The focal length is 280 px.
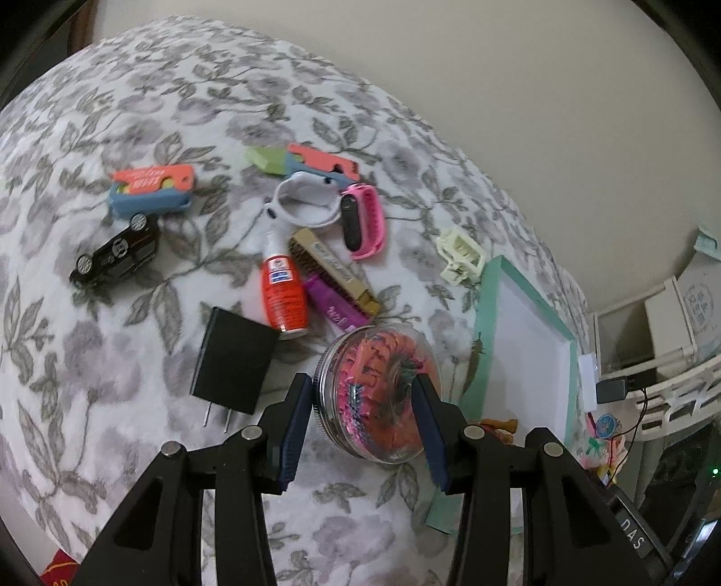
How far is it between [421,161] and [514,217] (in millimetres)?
229

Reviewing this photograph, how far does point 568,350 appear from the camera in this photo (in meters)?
0.357

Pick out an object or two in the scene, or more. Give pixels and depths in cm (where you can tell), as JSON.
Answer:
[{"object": "white ring", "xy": [306, 203]}, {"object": "cream hair clip", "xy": [459, 254], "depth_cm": 26.3}, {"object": "white shelf", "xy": [653, 360]}, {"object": "box", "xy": [485, 338], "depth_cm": 24.7}, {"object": "pink watch", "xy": [362, 221], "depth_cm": 20.5}, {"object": "clear round jar", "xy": [373, 392]}]

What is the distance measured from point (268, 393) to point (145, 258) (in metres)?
0.119

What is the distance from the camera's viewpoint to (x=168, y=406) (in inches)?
5.15

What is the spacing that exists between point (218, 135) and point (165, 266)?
147 mm

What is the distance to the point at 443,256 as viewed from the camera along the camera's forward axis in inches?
10.66

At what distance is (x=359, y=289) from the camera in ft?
0.645

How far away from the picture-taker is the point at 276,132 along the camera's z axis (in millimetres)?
236

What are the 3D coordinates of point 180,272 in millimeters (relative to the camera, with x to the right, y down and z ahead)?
(-121, -25, 159)

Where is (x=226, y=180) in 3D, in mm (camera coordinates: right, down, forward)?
(-110, -108, 194)

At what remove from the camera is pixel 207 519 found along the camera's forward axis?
11.5 centimetres

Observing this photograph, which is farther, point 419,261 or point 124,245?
point 419,261

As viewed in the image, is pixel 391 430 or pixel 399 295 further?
pixel 399 295

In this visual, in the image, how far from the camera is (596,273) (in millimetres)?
480

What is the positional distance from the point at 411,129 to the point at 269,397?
413 mm

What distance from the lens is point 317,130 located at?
0.264 meters

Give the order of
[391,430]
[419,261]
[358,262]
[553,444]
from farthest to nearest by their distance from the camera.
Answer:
[419,261]
[358,262]
[391,430]
[553,444]
